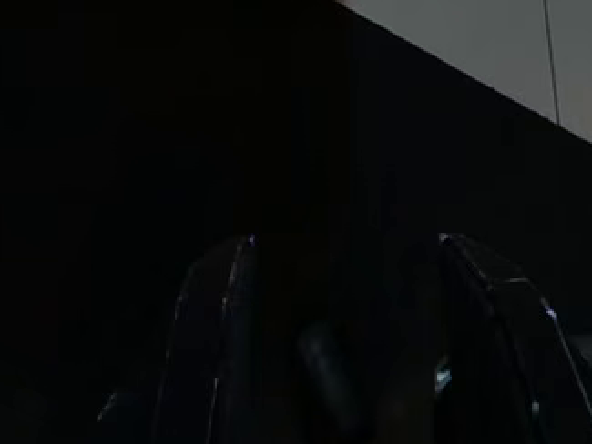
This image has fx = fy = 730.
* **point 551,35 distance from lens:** 943 millimetres
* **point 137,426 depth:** 74 millimetres
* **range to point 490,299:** 88 millimetres
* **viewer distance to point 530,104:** 915 millimetres
